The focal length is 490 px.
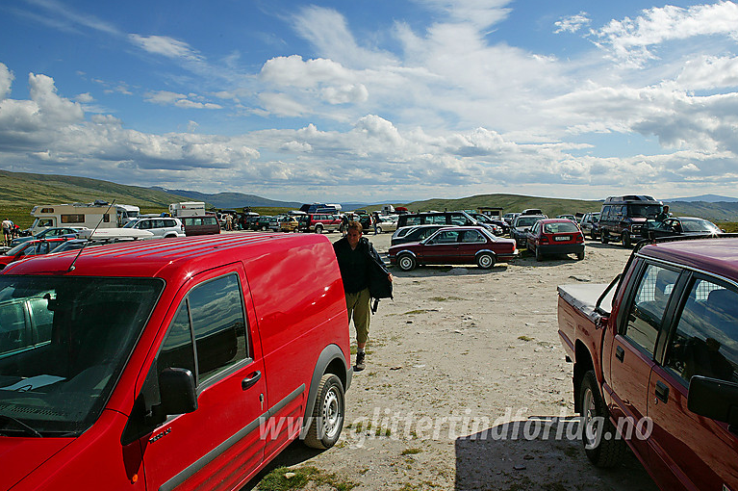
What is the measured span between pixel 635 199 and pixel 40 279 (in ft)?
90.2

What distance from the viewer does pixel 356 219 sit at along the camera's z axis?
6705mm

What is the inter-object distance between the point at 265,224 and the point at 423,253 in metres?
39.2

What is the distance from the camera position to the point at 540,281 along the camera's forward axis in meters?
14.9

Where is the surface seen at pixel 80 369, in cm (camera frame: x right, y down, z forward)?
(-147, 63, 252)

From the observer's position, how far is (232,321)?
3208mm

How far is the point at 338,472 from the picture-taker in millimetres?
4102

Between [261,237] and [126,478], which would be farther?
[261,237]

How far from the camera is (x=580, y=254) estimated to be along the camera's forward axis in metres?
19.8

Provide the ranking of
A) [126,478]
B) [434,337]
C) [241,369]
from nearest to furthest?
[126,478] < [241,369] < [434,337]

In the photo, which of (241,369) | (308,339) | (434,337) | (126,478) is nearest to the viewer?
(126,478)

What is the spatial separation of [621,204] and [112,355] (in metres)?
27.5

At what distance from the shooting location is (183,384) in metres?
2.34

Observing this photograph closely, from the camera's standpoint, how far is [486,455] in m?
4.34

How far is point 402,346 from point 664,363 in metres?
5.47

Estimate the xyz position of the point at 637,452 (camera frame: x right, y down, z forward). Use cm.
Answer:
(175, 135, 320)

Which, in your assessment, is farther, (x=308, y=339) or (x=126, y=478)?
(x=308, y=339)

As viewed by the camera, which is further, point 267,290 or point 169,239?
point 169,239

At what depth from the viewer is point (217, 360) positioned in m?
3.02

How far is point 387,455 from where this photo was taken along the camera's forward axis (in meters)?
4.38

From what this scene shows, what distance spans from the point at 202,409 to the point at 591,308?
11.3 feet

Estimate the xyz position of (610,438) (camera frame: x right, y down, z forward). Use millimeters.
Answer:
(1883, 1504, 3834)

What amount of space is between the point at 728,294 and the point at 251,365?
2737 millimetres
